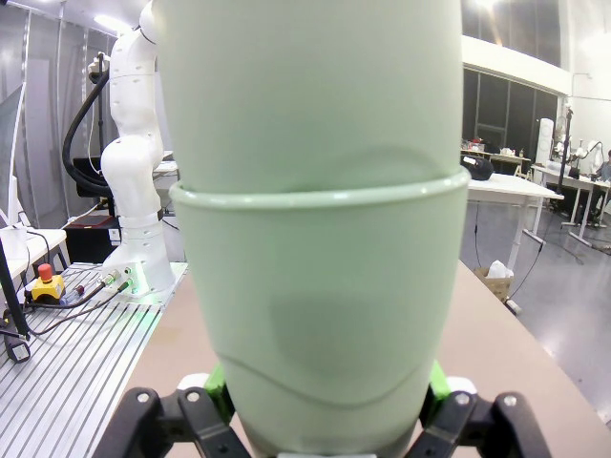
Distance of point (523, 114) from camera < 400 centimetres?
=> no
Distance of point (286, 223) from camera < 4 centimetres?
=> no
Distance of point (568, 51) from camera < 970 centimetres?
=> yes
